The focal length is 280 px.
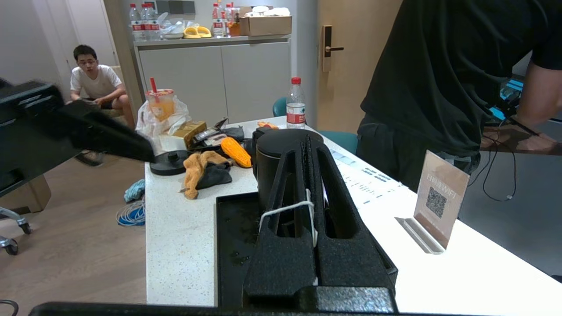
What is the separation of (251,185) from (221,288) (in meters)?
0.329

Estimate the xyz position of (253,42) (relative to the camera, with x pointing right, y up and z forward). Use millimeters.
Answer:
(-214, 810, 2013)

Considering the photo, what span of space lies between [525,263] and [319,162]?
0.549 metres

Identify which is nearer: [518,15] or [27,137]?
[27,137]

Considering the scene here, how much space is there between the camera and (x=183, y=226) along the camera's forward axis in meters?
0.603

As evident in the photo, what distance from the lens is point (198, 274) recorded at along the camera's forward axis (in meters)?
0.487

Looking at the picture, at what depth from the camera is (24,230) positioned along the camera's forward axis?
6.233 feet

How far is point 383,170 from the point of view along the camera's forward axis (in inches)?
35.41

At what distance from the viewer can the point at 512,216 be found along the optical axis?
104.3 cm

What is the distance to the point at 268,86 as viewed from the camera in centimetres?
217.3

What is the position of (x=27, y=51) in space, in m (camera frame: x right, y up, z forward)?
(-2.332, 0.956, 2.551)

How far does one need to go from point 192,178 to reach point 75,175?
2.685 metres

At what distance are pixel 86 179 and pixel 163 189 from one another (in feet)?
7.916

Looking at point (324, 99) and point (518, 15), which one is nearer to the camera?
point (518, 15)

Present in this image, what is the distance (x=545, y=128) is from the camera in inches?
41.76

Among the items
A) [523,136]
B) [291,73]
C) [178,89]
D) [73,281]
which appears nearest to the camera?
[523,136]

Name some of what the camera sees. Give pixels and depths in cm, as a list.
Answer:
- kettle (268, 162): 47.4 cm

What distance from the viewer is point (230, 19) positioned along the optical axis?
2006mm
